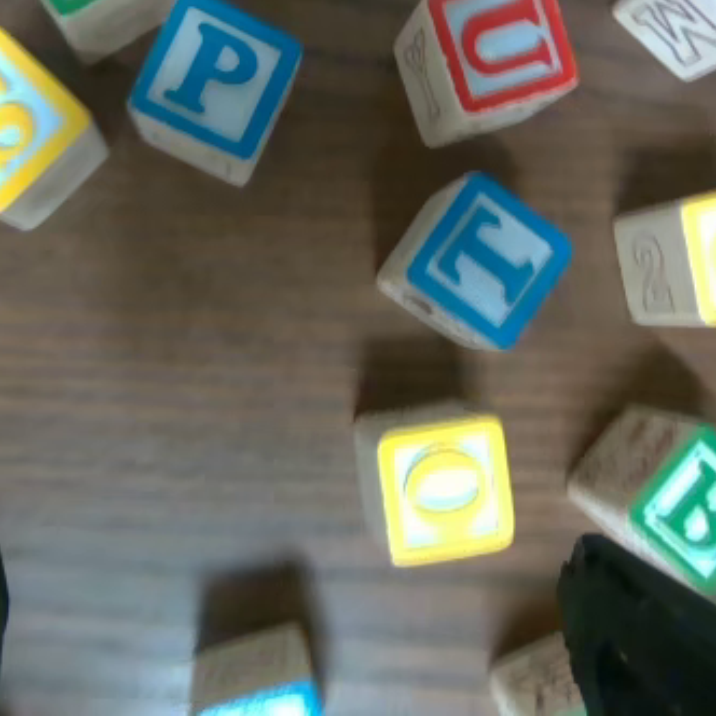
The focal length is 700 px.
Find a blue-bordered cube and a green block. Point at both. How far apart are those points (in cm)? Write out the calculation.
Blue-bordered cube: at (214, 83), depth ≈ 15.4 cm
Green block: at (708, 510), depth ≈ 16.7 cm
Gap in the image plane ≈ 15.3 cm
Depth gap = 16.7 - 15.4 = 1.3 cm
Distance = sqrt(gap in the image plane^2 + depth gap^2) = sqrt(15.3^2 + 1.3^2) = 15.4 cm
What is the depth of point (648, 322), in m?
0.19
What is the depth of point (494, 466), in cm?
16.2
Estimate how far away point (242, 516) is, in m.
0.19
